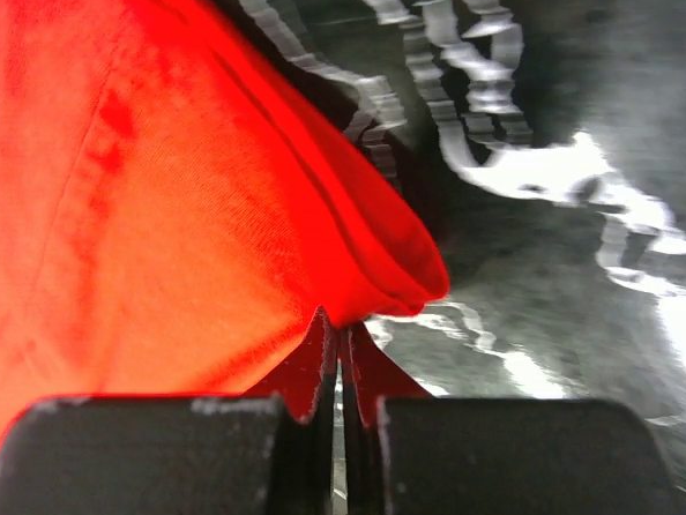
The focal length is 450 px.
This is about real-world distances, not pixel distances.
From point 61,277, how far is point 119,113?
8.3 cm

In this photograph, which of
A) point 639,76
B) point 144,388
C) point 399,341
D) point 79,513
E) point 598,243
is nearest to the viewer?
point 79,513

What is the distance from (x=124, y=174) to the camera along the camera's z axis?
140 mm

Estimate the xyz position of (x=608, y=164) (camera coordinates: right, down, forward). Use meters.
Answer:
(0.060, -0.021, 0.102)

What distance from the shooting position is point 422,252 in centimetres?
12.4

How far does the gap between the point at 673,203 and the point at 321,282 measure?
9.0cm

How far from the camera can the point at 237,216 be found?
0.434ft

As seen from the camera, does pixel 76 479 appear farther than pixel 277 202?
No

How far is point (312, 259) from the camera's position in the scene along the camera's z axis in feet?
0.431

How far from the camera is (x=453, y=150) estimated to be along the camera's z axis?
0.110 metres

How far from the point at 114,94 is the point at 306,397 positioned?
102 millimetres

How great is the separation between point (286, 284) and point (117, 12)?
8.5cm

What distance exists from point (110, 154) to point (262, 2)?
6.8cm

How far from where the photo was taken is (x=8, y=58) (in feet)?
0.431

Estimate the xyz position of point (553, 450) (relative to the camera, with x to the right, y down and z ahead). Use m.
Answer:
(0.015, 0.013, 0.031)

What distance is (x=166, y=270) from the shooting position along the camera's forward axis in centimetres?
15.5

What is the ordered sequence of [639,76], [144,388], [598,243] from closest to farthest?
[639,76] < [598,243] < [144,388]

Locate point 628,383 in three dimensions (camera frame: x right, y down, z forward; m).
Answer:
(0.086, 0.038, 0.134)

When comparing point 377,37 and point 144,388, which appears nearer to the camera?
point 377,37

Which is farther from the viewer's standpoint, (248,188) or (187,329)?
(187,329)

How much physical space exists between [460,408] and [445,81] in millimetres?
87

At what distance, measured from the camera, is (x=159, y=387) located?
0.189m

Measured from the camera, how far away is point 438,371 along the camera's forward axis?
154 mm
